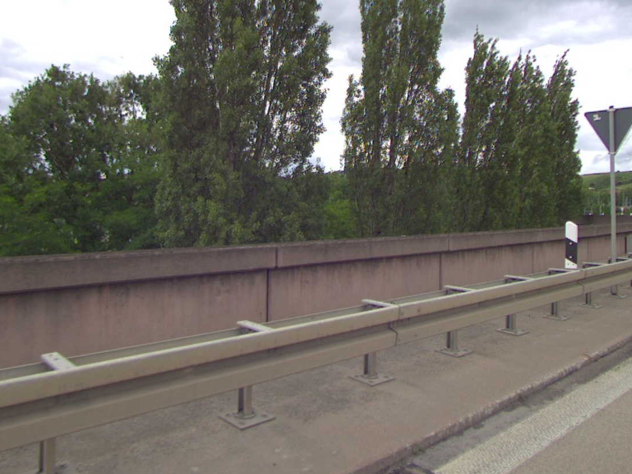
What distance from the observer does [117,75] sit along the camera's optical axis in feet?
97.6

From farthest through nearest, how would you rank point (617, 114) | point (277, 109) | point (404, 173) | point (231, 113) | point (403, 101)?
point (404, 173)
point (403, 101)
point (277, 109)
point (231, 113)
point (617, 114)

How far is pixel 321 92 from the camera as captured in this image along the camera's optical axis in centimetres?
1894

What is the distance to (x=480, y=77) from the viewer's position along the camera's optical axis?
38.3 metres

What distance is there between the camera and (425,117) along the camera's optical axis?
27558 millimetres

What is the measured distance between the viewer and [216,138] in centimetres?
1982

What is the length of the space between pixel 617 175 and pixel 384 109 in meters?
19.5

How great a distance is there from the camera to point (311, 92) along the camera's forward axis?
18.3 m

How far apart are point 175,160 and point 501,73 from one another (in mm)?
26033

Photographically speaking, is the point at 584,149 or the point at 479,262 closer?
the point at 479,262

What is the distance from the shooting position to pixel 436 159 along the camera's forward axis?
27.5 meters

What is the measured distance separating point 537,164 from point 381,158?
24.0m

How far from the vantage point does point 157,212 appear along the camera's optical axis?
1906 centimetres

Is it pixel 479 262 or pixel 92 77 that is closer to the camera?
pixel 479 262

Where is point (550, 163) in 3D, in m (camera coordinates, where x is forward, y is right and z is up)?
(46.86, 18.27, 5.68)

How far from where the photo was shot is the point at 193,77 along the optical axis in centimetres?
1933

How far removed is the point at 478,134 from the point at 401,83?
12484 millimetres

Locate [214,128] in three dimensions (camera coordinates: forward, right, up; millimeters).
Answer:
(20737, -3734, 3857)

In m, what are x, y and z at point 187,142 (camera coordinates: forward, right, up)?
(18.46, -4.25, 2.98)

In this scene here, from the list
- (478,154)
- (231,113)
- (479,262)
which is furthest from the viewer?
(478,154)

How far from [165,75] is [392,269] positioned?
42.0 ft

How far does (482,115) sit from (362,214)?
12556 mm

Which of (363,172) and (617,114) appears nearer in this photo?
(617,114)
